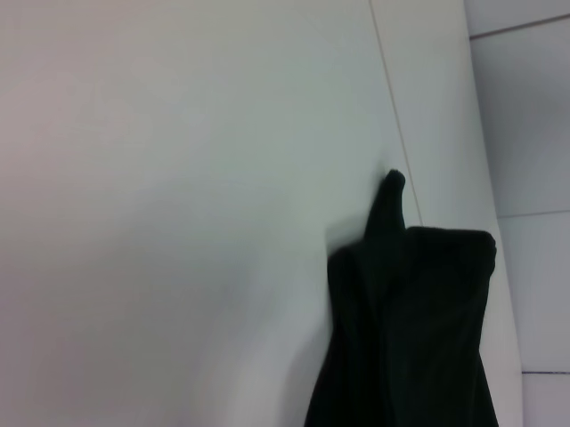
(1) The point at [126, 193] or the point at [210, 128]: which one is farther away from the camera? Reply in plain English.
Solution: It's the point at [210, 128].
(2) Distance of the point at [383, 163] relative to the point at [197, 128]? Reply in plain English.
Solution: About 20.8 centimeters apart.
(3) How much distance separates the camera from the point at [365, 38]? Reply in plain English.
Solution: 33.9 centimeters.
